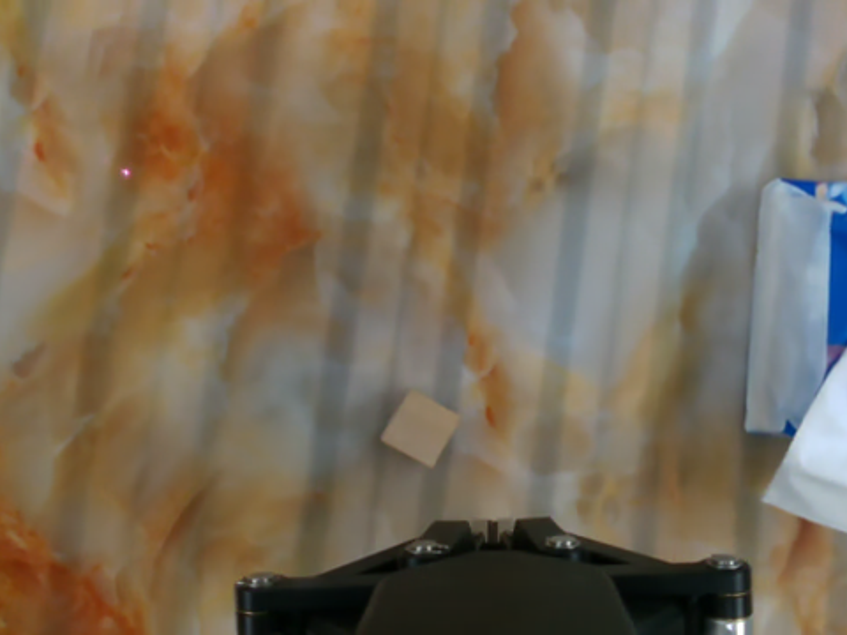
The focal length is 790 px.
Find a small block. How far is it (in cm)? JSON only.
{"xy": [419, 431], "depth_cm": 27.1}
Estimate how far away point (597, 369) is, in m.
0.30
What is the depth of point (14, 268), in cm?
27.3
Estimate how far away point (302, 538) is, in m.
0.28
